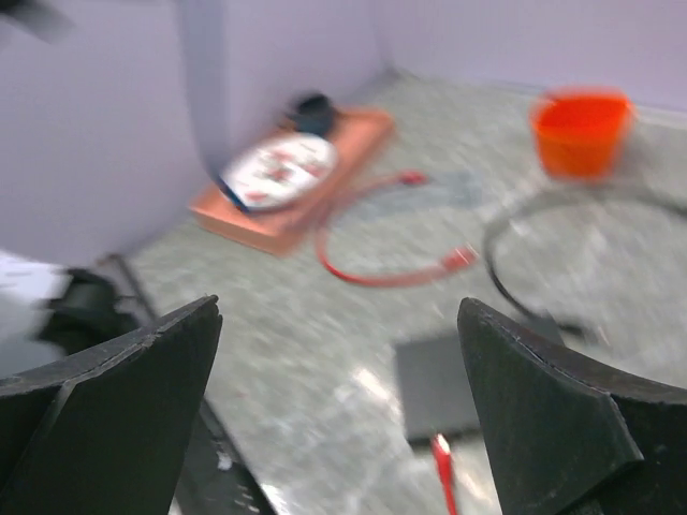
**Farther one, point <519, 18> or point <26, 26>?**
point <519, 18>

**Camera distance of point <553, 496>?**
about 0.079 m

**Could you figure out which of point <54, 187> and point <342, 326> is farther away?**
point <54, 187>

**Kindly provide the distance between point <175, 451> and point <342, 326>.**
about 0.393 m

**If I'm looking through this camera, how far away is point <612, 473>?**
about 0.062 m

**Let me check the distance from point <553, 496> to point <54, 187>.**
about 0.791 m

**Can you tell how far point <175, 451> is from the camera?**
about 0.114 m

